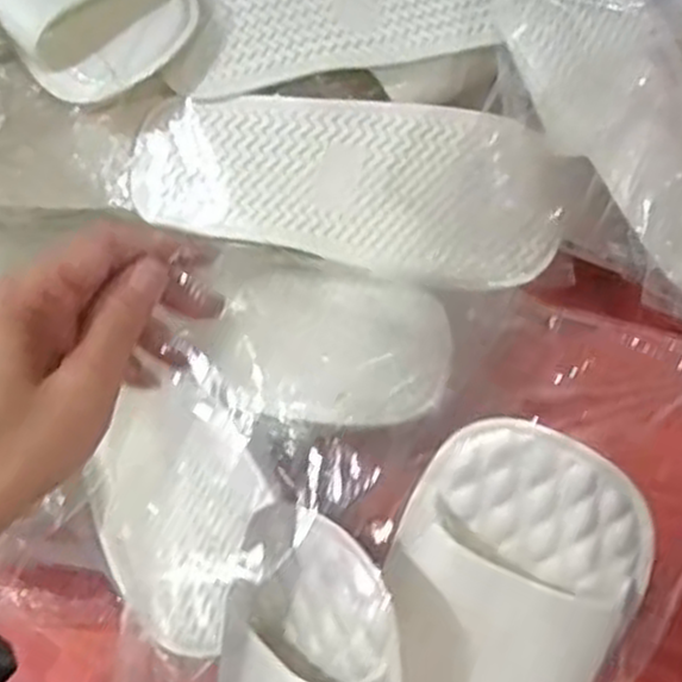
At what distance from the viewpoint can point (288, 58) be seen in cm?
56.5

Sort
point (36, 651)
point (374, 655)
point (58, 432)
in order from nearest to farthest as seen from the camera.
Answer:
point (58, 432)
point (374, 655)
point (36, 651)

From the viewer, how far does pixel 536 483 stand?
393mm

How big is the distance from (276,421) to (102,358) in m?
0.181

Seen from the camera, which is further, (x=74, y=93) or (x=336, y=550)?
(x=74, y=93)

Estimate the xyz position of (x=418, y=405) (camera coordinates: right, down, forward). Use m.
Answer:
(0.044, 0.036, 0.506)

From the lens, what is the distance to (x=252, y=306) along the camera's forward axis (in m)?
0.526

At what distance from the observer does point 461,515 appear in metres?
0.406

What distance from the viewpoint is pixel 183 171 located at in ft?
1.815

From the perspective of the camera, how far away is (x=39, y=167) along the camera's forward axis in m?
0.567

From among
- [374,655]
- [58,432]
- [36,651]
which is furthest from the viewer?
[36,651]

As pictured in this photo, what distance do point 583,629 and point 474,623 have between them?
0.050 meters

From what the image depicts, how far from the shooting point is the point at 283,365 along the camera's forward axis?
0.528 m

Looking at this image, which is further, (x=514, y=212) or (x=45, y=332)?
(x=514, y=212)

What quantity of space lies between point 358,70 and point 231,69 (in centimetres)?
8.0

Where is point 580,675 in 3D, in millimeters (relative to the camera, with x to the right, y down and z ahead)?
(106, 149, 398)

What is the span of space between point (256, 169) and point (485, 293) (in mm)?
159

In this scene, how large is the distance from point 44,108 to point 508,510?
36.7 cm

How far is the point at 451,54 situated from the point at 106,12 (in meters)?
0.214

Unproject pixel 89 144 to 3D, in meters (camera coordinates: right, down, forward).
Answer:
(-0.160, -0.125, 0.571)

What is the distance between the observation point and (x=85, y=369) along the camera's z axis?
31.4 centimetres

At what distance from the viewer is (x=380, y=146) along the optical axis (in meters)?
0.553
